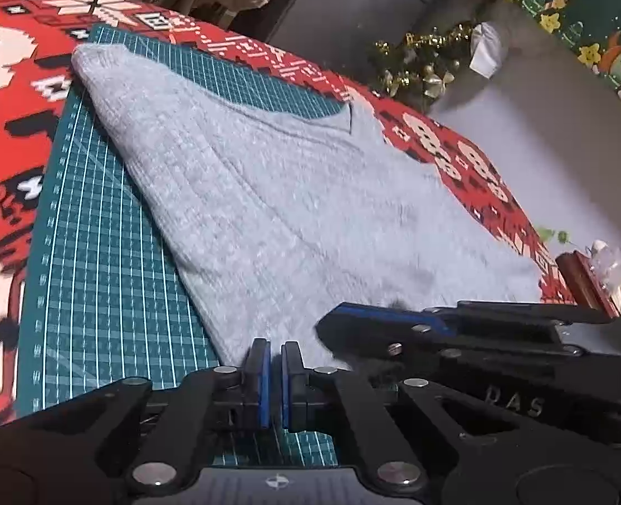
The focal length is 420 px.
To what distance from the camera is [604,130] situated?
0.930m

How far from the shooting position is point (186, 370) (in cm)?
15.1

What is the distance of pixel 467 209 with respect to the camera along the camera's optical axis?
1.444ft

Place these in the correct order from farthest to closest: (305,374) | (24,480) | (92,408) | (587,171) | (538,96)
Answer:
(538,96)
(587,171)
(305,374)
(92,408)
(24,480)

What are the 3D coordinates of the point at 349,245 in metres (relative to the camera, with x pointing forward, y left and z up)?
(0.234, -0.022, 0.004)

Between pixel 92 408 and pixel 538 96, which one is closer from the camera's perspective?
pixel 92 408

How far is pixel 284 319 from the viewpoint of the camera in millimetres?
178

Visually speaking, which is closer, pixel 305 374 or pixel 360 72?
pixel 305 374

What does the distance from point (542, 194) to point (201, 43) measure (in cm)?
111.6

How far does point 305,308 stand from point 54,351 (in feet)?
0.357

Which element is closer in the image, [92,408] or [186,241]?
[92,408]

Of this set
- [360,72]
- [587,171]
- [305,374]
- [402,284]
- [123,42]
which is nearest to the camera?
[305,374]

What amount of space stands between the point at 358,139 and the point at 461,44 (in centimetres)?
126.9

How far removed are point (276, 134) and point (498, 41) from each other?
1.304 metres

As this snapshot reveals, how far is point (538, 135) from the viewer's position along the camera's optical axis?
1.136 meters

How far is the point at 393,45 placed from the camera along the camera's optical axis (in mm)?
1573

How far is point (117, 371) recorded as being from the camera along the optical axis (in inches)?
5.30

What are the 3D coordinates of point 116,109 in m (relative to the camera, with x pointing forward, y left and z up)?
(0.189, 0.099, 0.075)

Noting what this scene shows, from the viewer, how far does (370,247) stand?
0.804ft

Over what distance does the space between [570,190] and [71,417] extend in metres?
1.276

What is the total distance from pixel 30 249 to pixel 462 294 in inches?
10.73

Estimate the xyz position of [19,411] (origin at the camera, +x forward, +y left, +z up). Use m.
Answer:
(0.104, 0.095, -0.053)

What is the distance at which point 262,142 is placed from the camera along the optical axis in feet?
0.826
